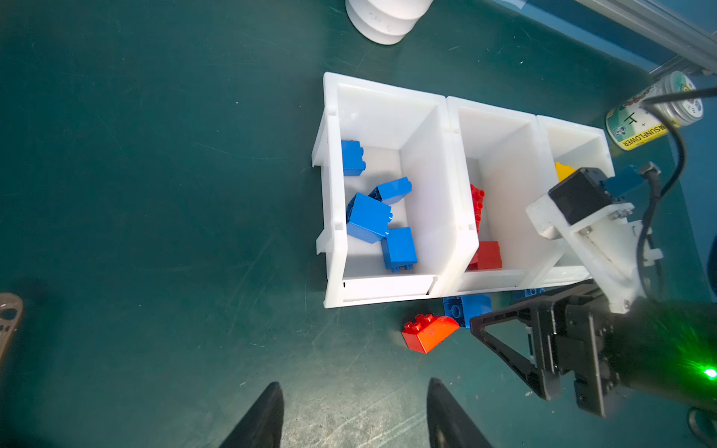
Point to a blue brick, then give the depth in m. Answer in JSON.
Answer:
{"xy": [467, 308], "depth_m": 0.263}

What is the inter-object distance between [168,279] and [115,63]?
19.3cm

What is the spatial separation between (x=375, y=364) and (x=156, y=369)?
187mm

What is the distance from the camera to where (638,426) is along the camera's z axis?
13.74 inches

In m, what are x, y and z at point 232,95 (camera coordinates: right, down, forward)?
(-0.125, -0.136, 0.256)

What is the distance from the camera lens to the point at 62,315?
187 mm

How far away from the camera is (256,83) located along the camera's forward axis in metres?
0.267

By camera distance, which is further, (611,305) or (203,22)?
(203,22)

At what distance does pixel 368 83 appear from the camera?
215 millimetres

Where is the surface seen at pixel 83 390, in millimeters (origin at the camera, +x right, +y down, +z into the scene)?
(-199, 104, 183)

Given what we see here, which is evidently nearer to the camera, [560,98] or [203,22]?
[203,22]

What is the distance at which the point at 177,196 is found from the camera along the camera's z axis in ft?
0.737

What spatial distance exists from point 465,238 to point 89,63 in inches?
14.28

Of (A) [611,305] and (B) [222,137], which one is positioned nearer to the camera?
(A) [611,305]

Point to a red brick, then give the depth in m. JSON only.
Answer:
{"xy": [426, 333], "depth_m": 0.243}

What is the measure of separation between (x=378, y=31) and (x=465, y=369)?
39.5cm

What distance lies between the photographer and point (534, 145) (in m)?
0.276

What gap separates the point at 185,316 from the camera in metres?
0.210

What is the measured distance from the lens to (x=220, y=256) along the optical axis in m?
0.226
